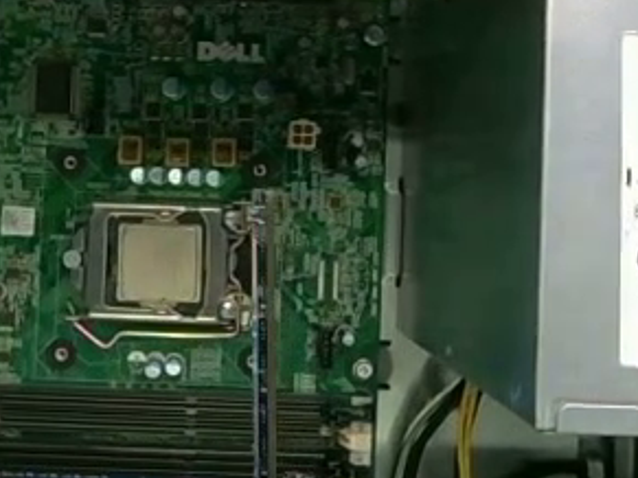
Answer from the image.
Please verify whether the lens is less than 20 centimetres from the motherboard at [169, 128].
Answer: No.
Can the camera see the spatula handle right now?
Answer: No.
